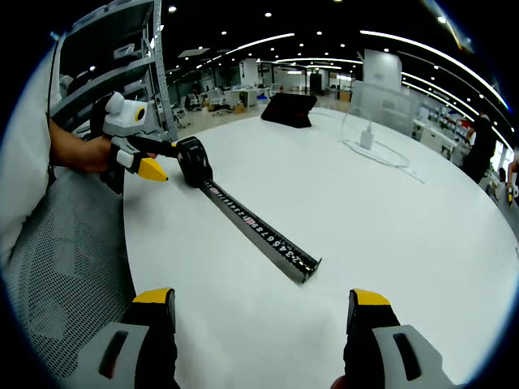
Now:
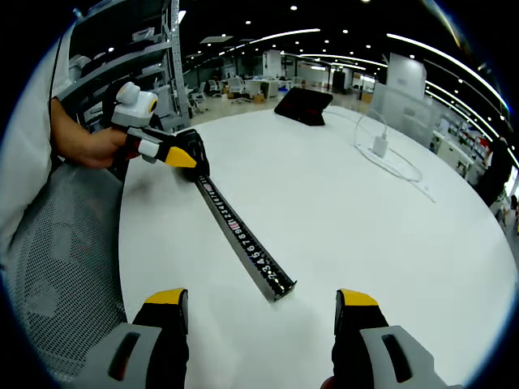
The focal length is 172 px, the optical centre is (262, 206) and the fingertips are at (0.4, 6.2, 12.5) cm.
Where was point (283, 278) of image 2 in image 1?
[307, 260]
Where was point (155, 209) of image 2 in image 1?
[162, 215]
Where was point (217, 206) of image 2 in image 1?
[229, 206]
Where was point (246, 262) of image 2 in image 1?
[269, 252]
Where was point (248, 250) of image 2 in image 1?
[268, 240]
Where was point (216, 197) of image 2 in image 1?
[226, 198]
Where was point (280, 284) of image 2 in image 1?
[306, 265]
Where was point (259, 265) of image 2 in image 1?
[282, 252]
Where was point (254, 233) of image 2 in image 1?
[270, 225]
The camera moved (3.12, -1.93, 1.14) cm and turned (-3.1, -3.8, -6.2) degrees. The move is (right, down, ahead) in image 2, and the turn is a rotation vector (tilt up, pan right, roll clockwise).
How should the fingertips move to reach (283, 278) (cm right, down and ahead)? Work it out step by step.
In image 1: (307, 260)
Lens distortion: small
Corrected for the turn = (307, 260) rotated by (3.1, 3.8, 6.2) degrees = (313, 256)
Disparity in x = 313 - 283 = 30 px
Pixels from centre = 313 - 262 = 51 px
Depth = (focal length * move right - pixels from centre * move ahead) / disparity = (172 * 3.12 - 51 * 1.14) / 30 = (536.64 - 58.14) / 30 = 478.5 / 30 = 15.9 cm
Right of the camera: about 2.2 cm
Down from the camera: about 7.2 cm
From the fingertips = (right, down, depth) - fingertips = (2.2, 7.2, 15.9) - (0.4, 6.2, 12.5) = (1.8, 1.0, 3.4) cm
If I closed now, would that point be between the fingertips? no
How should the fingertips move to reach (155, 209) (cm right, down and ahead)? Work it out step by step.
In image 1: (162, 215)
Lens distortion: too large to triangulate
Depth by eye: about 24.6 cm
Right of the camera: about -17.7 cm
Down from the camera: about 0.5 cm
From the fingertips = (right, down, depth) - fingertips = (-17.7, 0.5, 24.6) - (0.4, 6.2, 12.5) = (-18.1, -5.7, 12.1) cm
If I closed now, would that point be between the fingertips? no
